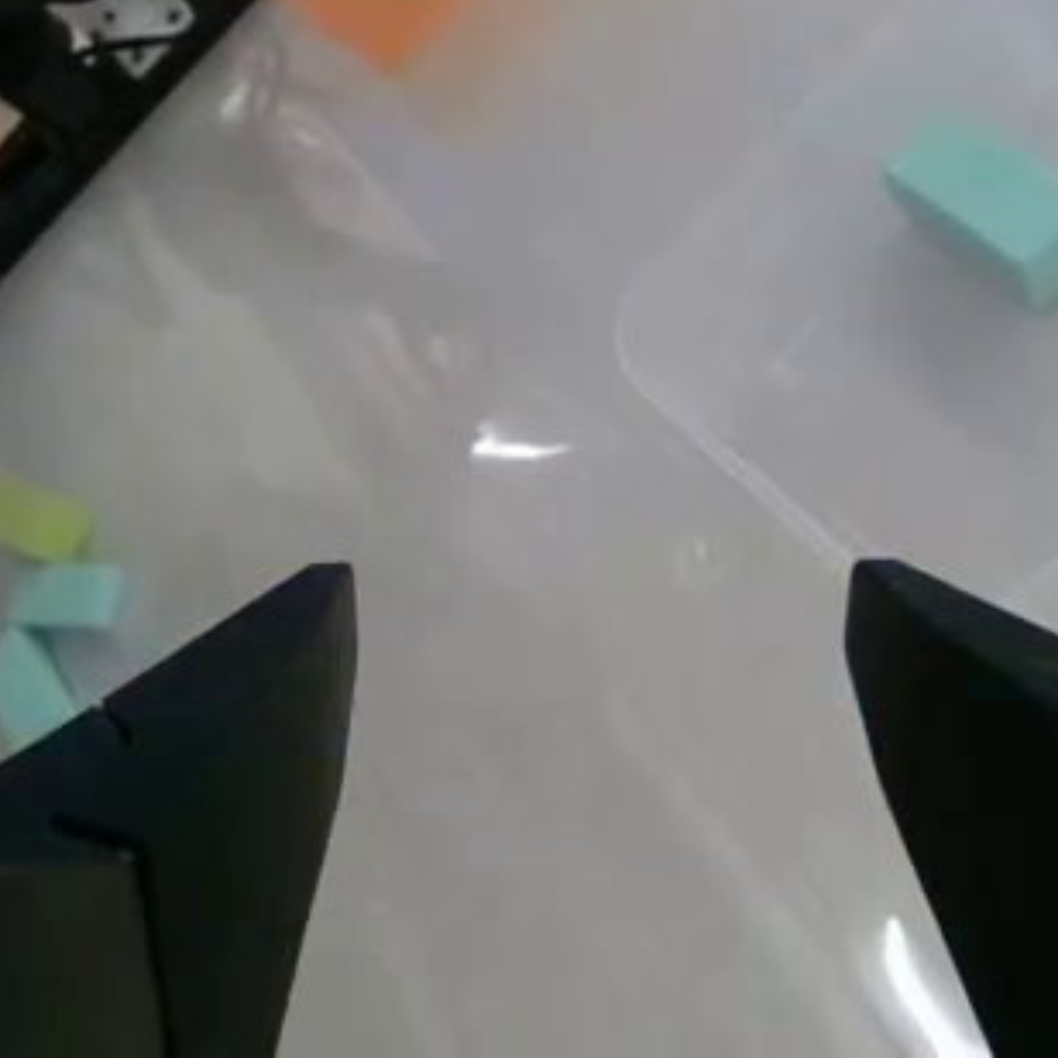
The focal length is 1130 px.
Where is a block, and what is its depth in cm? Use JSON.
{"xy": [1015, 214], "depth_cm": 32.8}
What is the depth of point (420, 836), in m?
0.400
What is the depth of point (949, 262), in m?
0.372
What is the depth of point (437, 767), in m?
0.405
